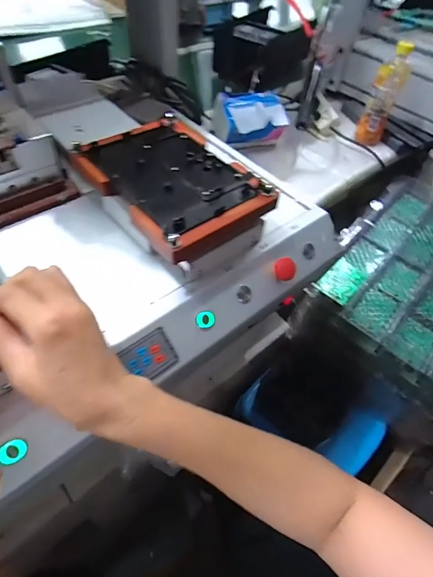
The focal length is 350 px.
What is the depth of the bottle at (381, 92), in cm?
81.8
